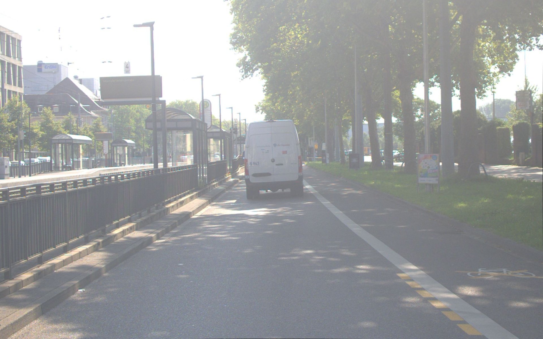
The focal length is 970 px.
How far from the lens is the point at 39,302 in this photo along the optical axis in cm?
923

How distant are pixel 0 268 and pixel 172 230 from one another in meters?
9.54

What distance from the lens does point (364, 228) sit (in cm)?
1916

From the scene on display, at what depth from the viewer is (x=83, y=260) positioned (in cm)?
1286

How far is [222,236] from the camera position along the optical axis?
1795 centimetres

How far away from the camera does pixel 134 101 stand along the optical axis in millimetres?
26371

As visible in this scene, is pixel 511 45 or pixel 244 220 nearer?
pixel 244 220

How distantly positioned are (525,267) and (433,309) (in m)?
3.71

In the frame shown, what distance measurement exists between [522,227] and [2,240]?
9.59m

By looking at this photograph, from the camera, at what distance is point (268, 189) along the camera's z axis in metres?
32.9

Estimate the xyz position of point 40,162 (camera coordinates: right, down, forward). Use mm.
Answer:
(-16575, -250, 69933)

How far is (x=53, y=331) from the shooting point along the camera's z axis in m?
8.28

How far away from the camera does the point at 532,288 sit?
10930 millimetres

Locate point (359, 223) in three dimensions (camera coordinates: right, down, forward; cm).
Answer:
(190, 120, 2055)

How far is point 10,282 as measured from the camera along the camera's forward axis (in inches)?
393

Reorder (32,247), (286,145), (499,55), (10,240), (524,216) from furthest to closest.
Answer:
(499,55) > (286,145) > (524,216) > (32,247) > (10,240)

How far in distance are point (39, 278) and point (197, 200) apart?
773 inches

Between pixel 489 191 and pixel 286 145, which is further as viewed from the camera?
pixel 286 145

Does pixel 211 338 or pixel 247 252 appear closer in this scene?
pixel 211 338

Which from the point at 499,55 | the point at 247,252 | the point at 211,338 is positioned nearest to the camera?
the point at 211,338

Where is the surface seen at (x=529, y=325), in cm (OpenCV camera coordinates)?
(231, 141, 860)

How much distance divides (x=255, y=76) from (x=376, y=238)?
31298 mm

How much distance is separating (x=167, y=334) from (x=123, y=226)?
31.2 ft
